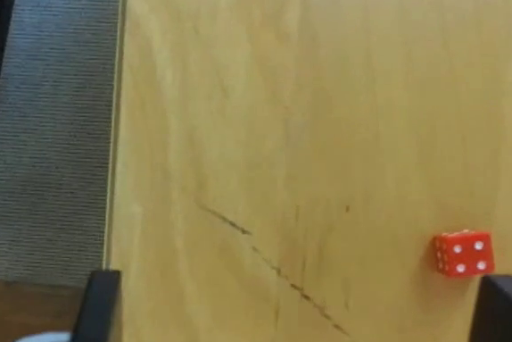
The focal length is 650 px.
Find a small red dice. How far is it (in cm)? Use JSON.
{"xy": [465, 252], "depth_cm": 23.5}
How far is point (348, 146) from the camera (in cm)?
24.9
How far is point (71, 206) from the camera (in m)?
1.068
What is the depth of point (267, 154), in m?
0.252
